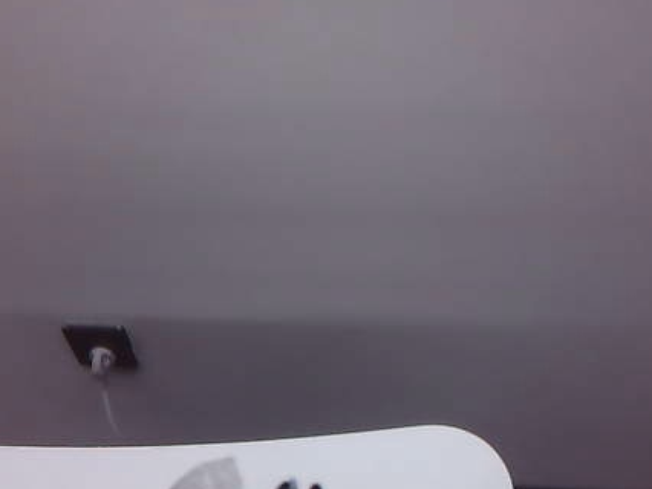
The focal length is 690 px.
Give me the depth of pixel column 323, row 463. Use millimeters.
Depth: 484 mm.
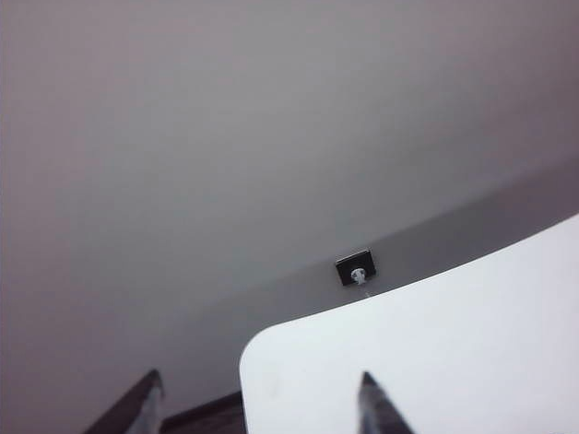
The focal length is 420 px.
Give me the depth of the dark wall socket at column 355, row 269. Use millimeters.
Depth: 977 mm.
